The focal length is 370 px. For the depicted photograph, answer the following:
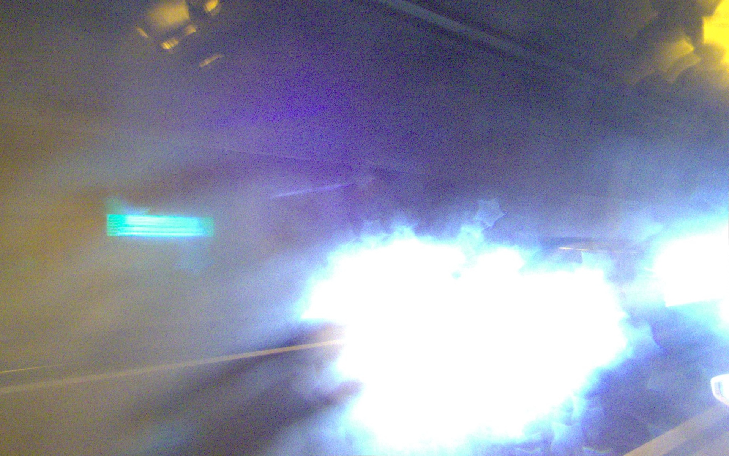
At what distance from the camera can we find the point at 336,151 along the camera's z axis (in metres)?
6.91

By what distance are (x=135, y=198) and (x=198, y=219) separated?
2.85 feet

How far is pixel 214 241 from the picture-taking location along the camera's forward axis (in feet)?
19.3

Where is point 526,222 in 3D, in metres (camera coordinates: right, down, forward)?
(4.19, -0.22, 9.82)

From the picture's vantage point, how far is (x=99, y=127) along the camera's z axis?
200 inches

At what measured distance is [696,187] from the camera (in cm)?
1504

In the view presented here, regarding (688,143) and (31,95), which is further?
(688,143)

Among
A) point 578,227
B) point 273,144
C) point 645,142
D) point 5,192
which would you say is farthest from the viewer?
point 645,142

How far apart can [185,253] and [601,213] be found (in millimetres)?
11801

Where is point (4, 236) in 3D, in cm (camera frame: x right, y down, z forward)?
(-451, 7, 465)

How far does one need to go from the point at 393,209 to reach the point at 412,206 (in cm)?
50

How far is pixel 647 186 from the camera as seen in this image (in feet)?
43.1

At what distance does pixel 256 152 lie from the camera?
6.18 meters

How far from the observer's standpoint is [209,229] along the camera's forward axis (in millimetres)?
5863

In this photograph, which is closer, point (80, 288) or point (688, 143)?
point (80, 288)

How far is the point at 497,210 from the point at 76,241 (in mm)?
8276

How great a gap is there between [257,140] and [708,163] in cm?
1793

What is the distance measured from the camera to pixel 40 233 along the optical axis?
4814 millimetres

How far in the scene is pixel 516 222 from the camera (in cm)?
961

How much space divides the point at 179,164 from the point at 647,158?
1408 centimetres

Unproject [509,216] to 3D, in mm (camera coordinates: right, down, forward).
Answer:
(3603, -351, 9461)

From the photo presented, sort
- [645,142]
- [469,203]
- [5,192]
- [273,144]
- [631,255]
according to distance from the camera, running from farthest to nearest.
1. [645,142]
2. [469,203]
3. [273,144]
4. [5,192]
5. [631,255]

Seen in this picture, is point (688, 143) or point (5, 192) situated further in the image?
point (688, 143)
